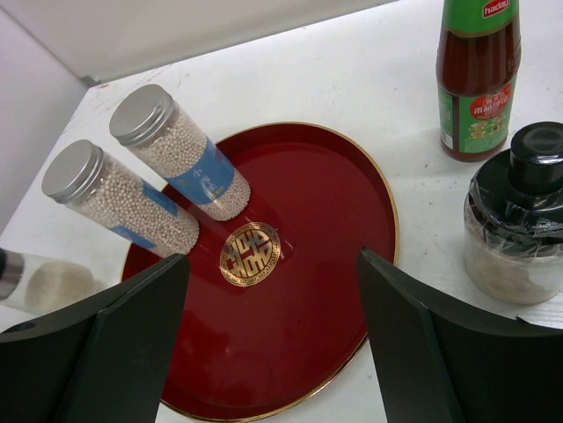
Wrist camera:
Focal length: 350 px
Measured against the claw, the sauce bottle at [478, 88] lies right.
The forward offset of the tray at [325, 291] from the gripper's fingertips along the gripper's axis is 62 mm.
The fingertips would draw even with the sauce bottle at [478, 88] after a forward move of 133 mm.
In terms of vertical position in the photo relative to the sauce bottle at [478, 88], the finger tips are further down.
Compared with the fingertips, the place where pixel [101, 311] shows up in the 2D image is lower.
